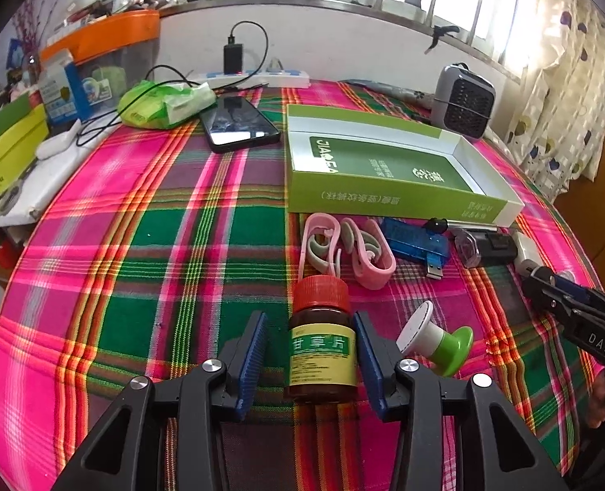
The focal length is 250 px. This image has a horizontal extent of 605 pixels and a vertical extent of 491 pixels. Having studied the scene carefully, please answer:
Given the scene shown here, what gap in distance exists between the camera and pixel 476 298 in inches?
5.81

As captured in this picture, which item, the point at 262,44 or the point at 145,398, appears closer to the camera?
the point at 145,398

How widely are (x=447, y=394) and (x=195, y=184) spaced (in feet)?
0.71

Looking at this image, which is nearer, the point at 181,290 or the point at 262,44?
the point at 181,290

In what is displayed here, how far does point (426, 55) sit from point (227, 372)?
2.424ft

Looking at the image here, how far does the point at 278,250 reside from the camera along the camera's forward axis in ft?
0.52

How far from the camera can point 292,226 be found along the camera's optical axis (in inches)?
6.85

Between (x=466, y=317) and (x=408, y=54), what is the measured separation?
2.104ft

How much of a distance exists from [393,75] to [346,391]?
68.3 centimetres

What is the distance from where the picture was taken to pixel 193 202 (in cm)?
18.2

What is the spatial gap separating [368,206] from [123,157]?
0.884ft

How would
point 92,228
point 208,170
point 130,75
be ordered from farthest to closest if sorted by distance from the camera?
point 130,75 → point 208,170 → point 92,228

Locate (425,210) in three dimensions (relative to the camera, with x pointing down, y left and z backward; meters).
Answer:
(-0.029, -0.099, -0.185)

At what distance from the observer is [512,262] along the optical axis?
0.561 feet

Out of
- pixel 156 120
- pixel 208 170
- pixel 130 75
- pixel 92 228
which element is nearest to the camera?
pixel 92 228

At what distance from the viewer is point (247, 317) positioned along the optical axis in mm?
127

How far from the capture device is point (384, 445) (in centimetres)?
8.7

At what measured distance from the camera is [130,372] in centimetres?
9.6

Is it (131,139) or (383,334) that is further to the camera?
(131,139)

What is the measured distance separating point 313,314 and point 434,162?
0.866 ft

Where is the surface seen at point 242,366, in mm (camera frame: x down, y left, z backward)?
(42, 21, -79)

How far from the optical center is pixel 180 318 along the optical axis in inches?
4.80

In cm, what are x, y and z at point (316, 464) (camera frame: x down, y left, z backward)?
(9.7, -0.6, -8.0)
